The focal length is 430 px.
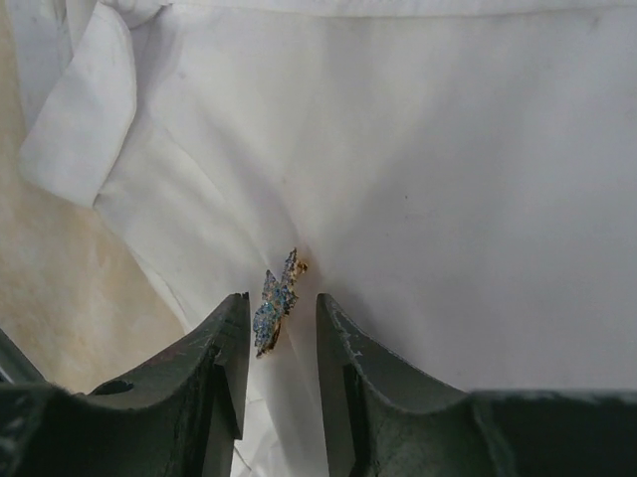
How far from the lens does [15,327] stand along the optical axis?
0.30 m

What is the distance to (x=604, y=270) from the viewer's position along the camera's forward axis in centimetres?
11.9

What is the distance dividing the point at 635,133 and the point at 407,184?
5.8cm

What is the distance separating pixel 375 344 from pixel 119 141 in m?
0.16

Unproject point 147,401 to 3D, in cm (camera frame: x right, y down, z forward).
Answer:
(-2.4, 2.3, 5.9)

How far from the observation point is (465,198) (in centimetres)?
13.1

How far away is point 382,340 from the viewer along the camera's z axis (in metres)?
0.16

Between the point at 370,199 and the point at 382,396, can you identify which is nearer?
the point at 382,396

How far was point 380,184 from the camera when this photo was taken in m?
0.14

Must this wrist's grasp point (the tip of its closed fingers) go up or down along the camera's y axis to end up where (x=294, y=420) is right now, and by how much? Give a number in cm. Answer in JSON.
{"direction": "down", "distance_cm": 5.8}

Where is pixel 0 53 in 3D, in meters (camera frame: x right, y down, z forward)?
(-0.177, -0.103, 0.227)

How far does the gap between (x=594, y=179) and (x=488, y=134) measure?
2.9 centimetres

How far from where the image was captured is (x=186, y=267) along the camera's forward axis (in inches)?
7.83

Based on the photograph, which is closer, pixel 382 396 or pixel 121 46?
pixel 382 396

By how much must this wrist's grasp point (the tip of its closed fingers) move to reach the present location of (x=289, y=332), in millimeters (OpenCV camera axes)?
(1, 17, 27)

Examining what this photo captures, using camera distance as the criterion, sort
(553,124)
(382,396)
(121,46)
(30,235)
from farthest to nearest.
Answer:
(30,235) → (121,46) → (553,124) → (382,396)

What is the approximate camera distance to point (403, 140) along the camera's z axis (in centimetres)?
13.5

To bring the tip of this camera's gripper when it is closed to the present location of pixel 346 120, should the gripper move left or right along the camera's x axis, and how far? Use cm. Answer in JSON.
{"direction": "right", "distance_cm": 2.2}

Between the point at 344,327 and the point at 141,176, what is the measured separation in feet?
0.45

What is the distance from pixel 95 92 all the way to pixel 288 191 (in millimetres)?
104

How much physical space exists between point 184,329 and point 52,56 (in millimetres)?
153

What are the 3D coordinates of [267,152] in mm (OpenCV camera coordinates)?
(-20, -32, 162)

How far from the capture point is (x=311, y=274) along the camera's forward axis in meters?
0.17

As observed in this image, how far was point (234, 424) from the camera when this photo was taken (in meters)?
0.10

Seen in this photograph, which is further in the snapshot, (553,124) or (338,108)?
(338,108)

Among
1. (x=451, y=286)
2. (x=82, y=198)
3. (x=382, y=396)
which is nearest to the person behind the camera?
(x=382, y=396)

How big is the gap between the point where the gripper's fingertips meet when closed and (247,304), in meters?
0.02
